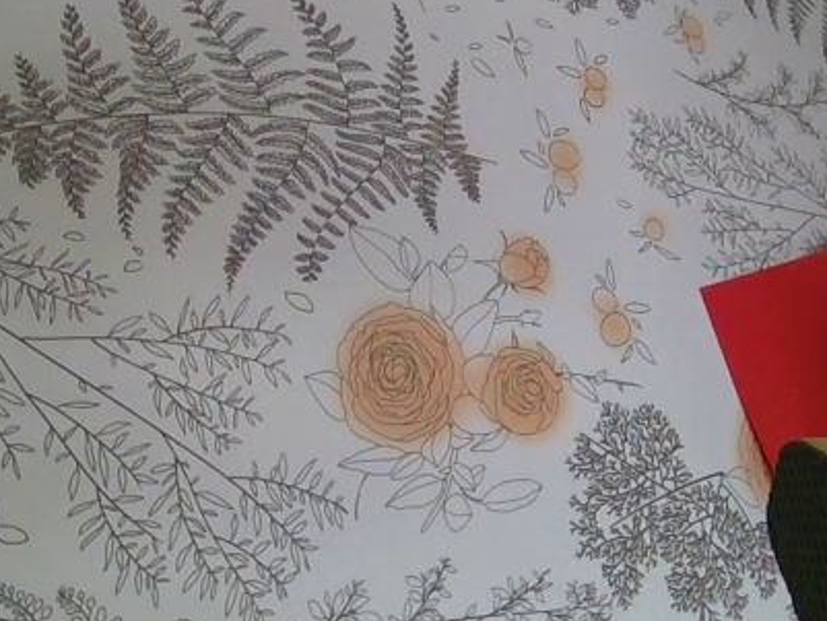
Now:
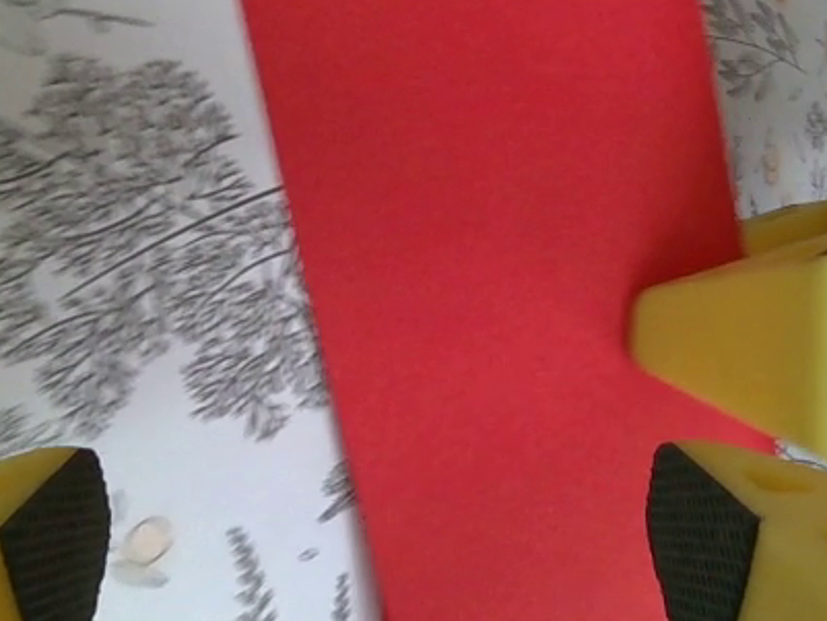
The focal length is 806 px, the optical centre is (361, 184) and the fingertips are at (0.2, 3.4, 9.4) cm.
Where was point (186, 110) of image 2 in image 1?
[659, 431]
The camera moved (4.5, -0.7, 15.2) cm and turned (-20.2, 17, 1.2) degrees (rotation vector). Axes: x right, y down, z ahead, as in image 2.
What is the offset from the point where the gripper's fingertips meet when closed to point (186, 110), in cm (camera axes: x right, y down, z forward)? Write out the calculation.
Same point in image 1: (659, 431)
Lens distortion: small
Without the rotation = (659, 431) rotated by (20.2, -17, -1.2) degrees = (401, 129)
Shift in x = 401 - 186 = 215 px
Pixels from centre = 401 - 361 = 40 px
Depth = (focal length · move right - pixels from centre · move ahead) / shift = (806 · 4.5 - 40 · 15.2) / 215 = (3627 - 608) / 215 = 3019 / 215 = 14.0 cm
Right of the camera = (x - centre x) · depth / focal length = (186 - 361) · 14.0 / 806 = -3.0 cm
Down from the camera = (y - centre y) · depth / focal length = (110 - 184) · 14.0 / 806 = -1.3 cm
Offset = (right, down, depth) - fingertips = (-3.0, -1.3, 14.0) - (0.2, 3.4, 9.4) = (-3.2, -4.7, 4.6) cm
Would closing now pinch that exact spot? no
